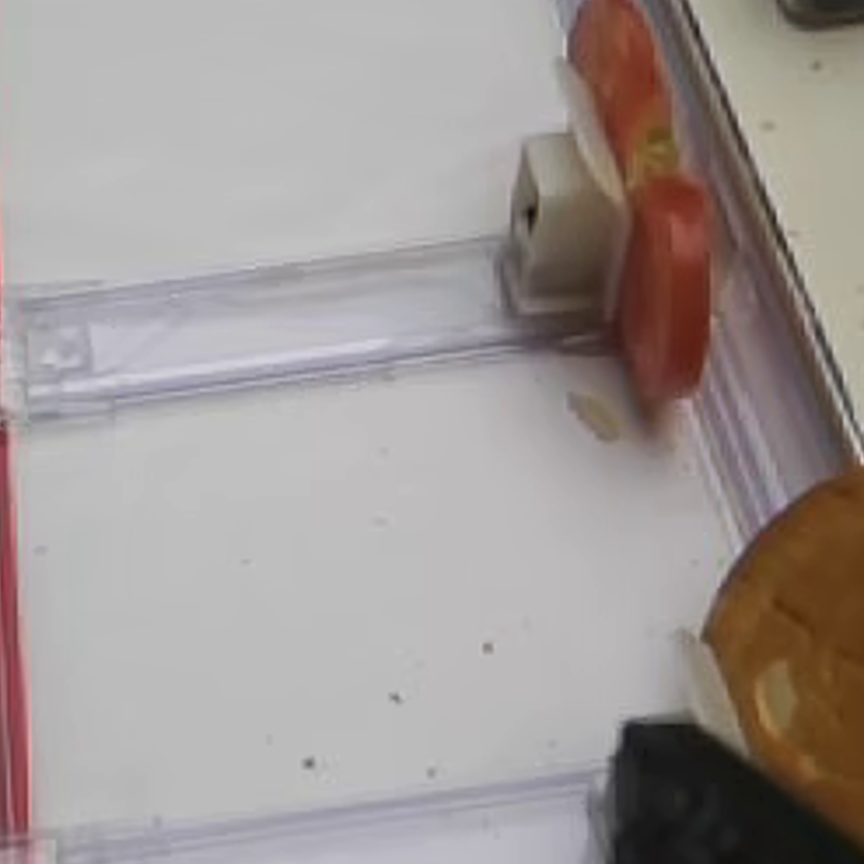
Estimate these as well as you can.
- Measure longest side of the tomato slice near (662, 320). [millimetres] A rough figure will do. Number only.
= 47
